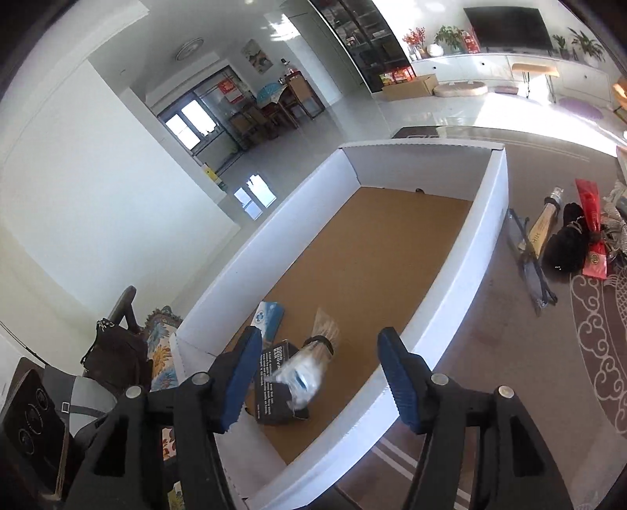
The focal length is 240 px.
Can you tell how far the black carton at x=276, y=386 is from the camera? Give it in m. Estimated at 0.270 m.
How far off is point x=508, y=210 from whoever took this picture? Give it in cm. That's 26.9 cm.
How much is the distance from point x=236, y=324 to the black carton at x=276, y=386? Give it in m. roughly 0.190 m
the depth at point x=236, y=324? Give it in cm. That's 42.6 cm.
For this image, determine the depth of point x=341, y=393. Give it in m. Estimated at 0.257 m.
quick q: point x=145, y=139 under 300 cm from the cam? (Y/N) Y
